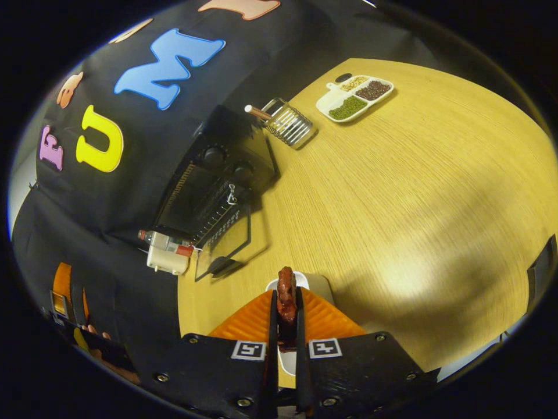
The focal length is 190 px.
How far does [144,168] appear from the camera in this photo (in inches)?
23.99

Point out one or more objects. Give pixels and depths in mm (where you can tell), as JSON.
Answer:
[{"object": "wire rack", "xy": [289, 123]}, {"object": "white plate", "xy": [311, 285]}, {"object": "oven", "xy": [218, 186], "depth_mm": 493}]

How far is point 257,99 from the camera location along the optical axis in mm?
504

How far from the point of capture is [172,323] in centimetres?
88.3

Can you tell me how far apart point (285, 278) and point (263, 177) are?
0.939ft

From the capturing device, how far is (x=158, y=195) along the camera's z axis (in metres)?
0.706

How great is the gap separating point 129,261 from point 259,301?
1084 millimetres

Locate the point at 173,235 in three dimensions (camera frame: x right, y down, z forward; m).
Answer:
(-0.289, 0.080, 0.449)

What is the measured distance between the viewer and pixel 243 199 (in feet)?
1.228

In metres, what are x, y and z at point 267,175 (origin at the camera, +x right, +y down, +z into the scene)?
(-0.023, -0.077, 0.369)

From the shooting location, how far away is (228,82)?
0.440 meters

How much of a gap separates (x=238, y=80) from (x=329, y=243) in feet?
1.912

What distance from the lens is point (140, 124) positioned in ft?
1.551

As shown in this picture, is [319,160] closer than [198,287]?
Yes

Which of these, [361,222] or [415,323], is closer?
[415,323]

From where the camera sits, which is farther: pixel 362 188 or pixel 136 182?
pixel 136 182

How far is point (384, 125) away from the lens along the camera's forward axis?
0.730ft

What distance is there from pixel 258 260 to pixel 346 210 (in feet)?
0.633
